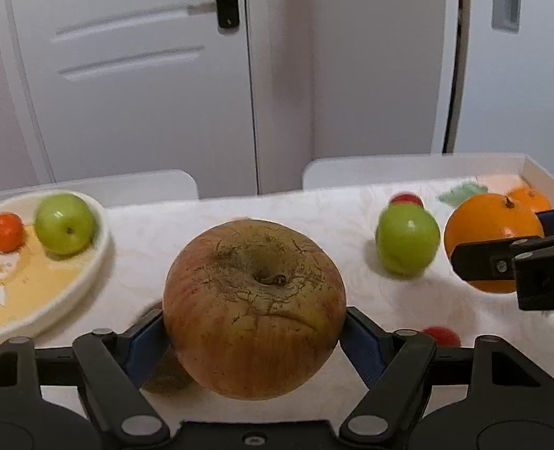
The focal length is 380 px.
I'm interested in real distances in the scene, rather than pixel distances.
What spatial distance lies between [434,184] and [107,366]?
0.38 metres

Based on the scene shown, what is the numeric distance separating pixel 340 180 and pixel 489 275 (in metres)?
0.24

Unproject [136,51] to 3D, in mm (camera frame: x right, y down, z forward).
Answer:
(-429, -541, 1041)

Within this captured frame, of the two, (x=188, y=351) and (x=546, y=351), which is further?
(x=546, y=351)

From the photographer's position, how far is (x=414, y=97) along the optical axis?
480mm

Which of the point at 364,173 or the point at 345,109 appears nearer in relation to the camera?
the point at 364,173

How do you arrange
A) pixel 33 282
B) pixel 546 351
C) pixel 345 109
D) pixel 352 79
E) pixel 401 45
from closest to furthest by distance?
pixel 546 351 < pixel 33 282 < pixel 401 45 < pixel 352 79 < pixel 345 109

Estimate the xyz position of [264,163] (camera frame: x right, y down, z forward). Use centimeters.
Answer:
(-4.4, -21.2, 131.9)

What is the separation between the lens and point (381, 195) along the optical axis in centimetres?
37.7

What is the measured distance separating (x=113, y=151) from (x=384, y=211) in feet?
3.82

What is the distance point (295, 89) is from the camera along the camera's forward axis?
1.18 meters

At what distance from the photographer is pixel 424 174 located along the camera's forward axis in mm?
384

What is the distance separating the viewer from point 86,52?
39.91 inches

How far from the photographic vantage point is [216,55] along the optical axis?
3.557 feet

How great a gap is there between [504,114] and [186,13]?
938 millimetres

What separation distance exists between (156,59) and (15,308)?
3.334 feet

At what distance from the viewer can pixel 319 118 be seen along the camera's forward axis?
111.9 centimetres

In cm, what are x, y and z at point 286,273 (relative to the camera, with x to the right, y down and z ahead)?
(0.3, 1.7, 13.1)

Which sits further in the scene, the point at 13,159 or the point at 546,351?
the point at 13,159

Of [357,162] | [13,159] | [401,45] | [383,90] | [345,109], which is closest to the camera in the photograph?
[357,162]

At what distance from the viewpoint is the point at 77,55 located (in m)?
1.01

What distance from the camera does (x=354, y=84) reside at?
74.1 cm

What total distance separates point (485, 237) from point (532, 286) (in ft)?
0.19
